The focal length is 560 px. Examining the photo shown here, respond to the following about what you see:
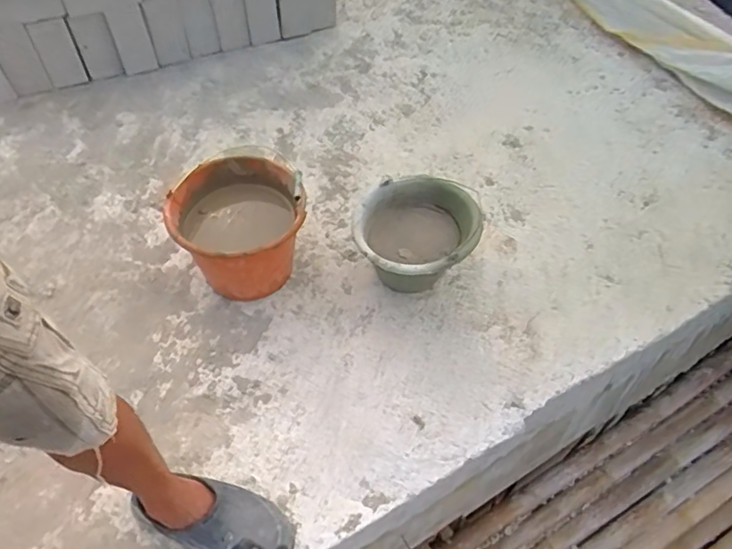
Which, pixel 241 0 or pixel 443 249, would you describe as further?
pixel 241 0

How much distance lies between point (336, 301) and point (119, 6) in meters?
1.040

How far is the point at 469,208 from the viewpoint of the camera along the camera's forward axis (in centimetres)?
116.1

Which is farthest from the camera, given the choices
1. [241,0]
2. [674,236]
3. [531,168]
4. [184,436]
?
[241,0]

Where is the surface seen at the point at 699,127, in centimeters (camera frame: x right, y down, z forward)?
(94.4, -41.5, 158.7)

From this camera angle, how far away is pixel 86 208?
1.330 meters

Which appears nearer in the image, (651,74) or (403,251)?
(403,251)

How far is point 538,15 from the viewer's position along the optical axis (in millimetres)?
1867

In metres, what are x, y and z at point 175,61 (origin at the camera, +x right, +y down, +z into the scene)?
(-0.576, -0.642, 1.693)

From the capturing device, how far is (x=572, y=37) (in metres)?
1.764

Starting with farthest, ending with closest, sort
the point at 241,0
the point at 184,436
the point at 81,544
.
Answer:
the point at 241,0 > the point at 184,436 > the point at 81,544

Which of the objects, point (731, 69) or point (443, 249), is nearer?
point (443, 249)

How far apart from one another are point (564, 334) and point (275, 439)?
2.044 ft

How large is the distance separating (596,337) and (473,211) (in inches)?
14.42

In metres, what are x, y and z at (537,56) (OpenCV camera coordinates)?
(0.543, -0.691, 1.778)

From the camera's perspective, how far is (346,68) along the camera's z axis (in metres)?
1.734

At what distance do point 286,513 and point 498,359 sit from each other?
50.3 cm

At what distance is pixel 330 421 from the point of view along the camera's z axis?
1.035 m

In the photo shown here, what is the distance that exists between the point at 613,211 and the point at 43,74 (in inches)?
61.18

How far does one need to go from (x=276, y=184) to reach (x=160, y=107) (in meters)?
0.631

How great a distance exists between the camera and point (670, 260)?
4.219 feet

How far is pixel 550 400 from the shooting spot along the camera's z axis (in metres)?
1.073

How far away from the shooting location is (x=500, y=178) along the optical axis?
4.722 ft
